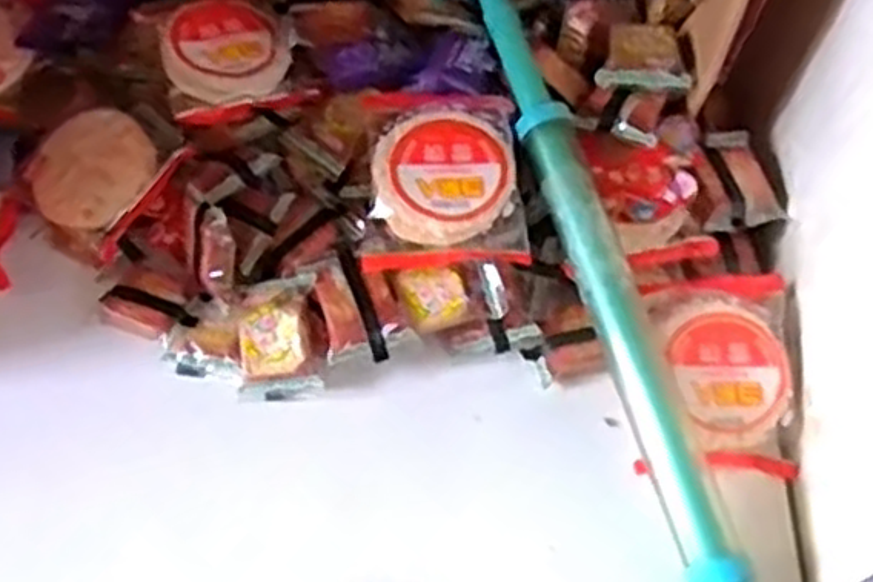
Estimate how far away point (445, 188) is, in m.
0.524
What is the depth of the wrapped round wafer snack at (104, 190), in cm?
58.5
